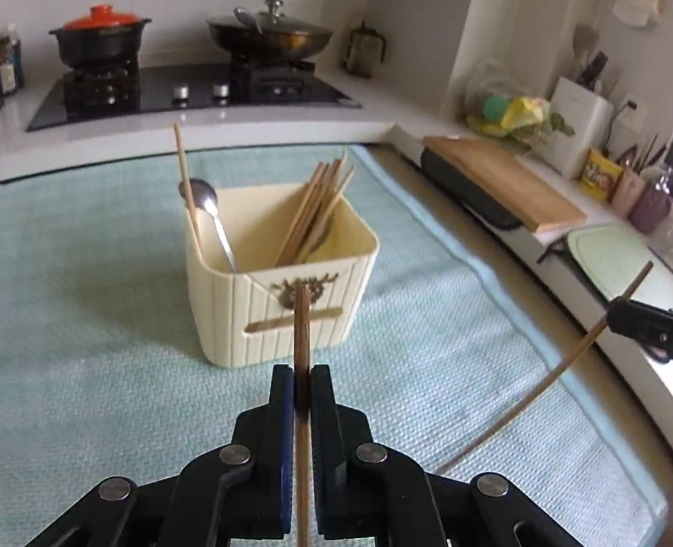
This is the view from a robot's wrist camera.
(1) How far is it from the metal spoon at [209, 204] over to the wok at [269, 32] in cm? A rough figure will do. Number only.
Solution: 61
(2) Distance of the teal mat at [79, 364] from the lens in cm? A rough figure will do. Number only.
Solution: 32
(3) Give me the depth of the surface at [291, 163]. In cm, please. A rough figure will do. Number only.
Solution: 71
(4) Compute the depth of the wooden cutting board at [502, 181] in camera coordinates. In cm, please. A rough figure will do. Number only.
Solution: 68
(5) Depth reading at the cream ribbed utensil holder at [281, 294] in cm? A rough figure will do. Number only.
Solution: 33
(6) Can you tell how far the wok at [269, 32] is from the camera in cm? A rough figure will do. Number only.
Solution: 75
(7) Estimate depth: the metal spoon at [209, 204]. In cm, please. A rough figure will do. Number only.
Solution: 36
